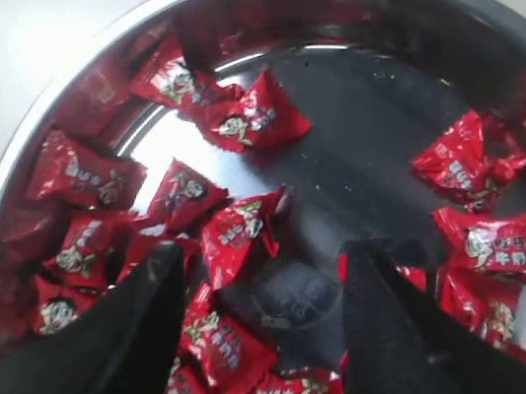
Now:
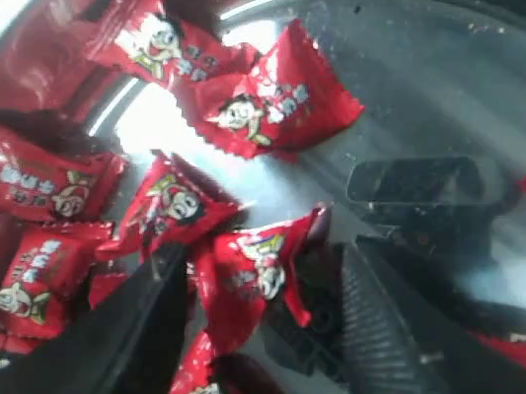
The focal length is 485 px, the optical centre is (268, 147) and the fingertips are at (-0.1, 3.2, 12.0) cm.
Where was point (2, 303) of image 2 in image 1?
[62, 261]
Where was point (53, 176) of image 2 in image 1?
[101, 173]
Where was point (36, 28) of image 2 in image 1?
[99, 72]
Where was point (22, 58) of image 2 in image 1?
[87, 91]
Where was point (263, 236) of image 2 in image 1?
[249, 201]
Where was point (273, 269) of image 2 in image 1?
[255, 219]
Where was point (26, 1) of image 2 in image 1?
[95, 55]
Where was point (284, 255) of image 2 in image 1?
[262, 212]
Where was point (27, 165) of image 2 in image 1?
[84, 164]
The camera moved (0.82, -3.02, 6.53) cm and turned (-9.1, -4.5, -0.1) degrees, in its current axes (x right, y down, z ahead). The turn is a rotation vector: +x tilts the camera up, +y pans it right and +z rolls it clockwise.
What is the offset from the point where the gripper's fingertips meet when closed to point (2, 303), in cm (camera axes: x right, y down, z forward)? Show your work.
Same point in image 1: (62, 261)
Lens distortion: small
Without the rotation = (62, 261) rotated by (9.1, 4.5, 0.1) degrees = (110, 180)
Disparity in y = 180 - 303 = -123 px
Pixels from centre = 180 - 147 = 33 px
Depth = (focal length * move down - pixels from centre * move ahead) / disparity = (485 * (-3.02) - 33 * 6.53) / (-123) = (-1464.7 - 215.49) / (-123) = -1680.19 / (-123) = 13.7 cm
Right of the camera = (x - centre x) * depth / focal length = (2 - 268) * 13.7 / 485 = -7.5 cm
Down from the camera = (y - centre y) * depth / focal length = (303 - 147) * 13.7 / 485 = 4.4 cm
From the fingertips = (right, down, depth) - fingertips = (-7.5, 4.4, 13.7) - (-0.1, 3.2, 12.0) = (-7.4, 1.2, 1.7) cm
Between the fingers? no
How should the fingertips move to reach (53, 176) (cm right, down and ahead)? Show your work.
Same point in image 1: (101, 173)
Lens distortion: small
Without the rotation = (101, 173) rotated by (9.1, 4.5, 0.1) degrees = (142, 96)
Disparity in x = 142 - 53 = 89 px
Pixels from centre = 142 - 268 = -126 px
Depth = (focal length * move right - pixels from centre * move ahead) / disparity = (485 * 0.82 - (-126) * 6.53) / 89 = (397.7 - (-822.78)) / 89 = 1220.48 / 89 = 13.7 cm
Right of the camera = (x - centre x) * depth / focal length = (53 - 268) * 13.7 / 485 = -6.1 cm
Down from the camera = (y - centre y) * depth / focal length = (176 - 147) * 13.7 / 485 = 0.8 cm
From the fingertips = (right, down, depth) - fingertips = (-6.1, 0.8, 13.7) - (-0.1, 3.2, 12.0) = (-6.0, -2.4, 1.7) cm
Between the fingers? no
